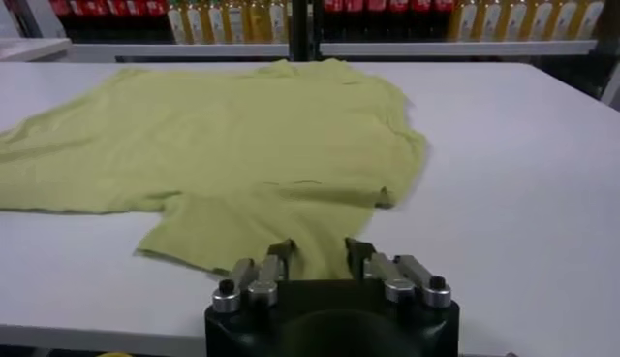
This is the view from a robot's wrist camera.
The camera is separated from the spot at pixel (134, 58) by 136.9 centimetres.
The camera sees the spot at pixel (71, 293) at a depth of 21.7 centimetres.
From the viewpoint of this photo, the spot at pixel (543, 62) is 123.1 centimetres away.
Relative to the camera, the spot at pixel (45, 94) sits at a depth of 53.8 centimetres.
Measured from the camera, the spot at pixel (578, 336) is 18.6 centimetres away.
